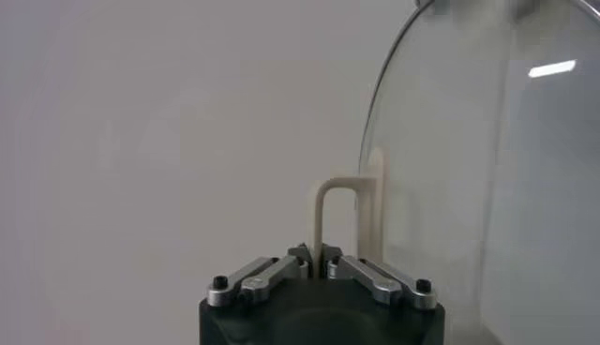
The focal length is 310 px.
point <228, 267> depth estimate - 62.7 cm.
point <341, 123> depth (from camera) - 58.9 cm.
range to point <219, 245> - 63.3 cm.
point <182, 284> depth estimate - 64.4 cm.
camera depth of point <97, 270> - 66.6 cm.
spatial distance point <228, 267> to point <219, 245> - 4.9 cm.
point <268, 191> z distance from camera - 61.5 cm.
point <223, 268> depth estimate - 63.2 cm.
